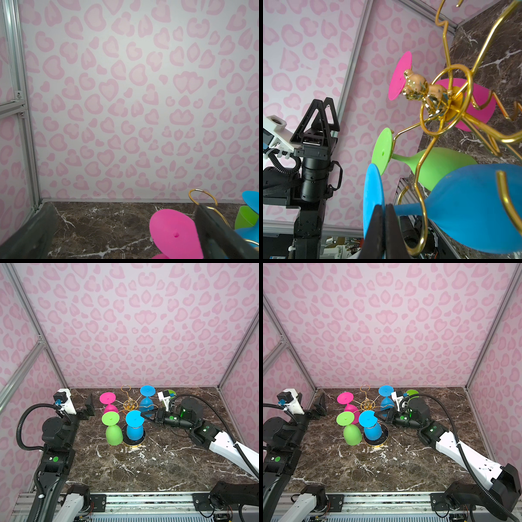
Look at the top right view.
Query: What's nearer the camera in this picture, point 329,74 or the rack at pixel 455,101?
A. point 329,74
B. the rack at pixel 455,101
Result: B.
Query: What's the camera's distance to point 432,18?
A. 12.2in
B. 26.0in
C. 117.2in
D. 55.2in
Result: B.
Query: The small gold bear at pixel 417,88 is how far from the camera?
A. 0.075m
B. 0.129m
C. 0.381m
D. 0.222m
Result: B.
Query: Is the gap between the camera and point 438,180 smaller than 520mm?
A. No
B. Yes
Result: B.
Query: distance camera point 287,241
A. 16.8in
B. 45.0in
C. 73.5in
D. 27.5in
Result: D.
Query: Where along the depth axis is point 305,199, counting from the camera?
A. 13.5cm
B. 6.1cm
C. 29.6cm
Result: C.
